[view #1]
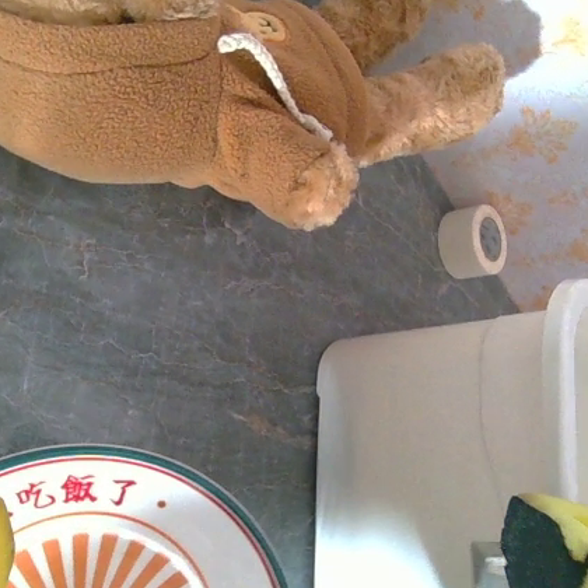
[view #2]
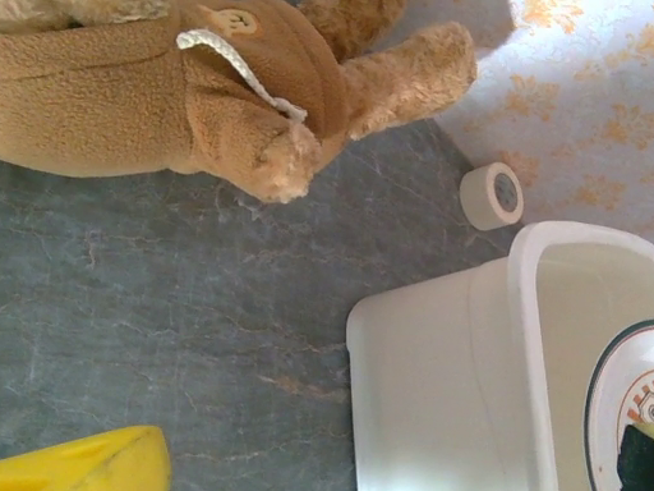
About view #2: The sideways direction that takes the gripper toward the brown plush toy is left.
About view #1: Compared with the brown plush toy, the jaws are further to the right in the image.
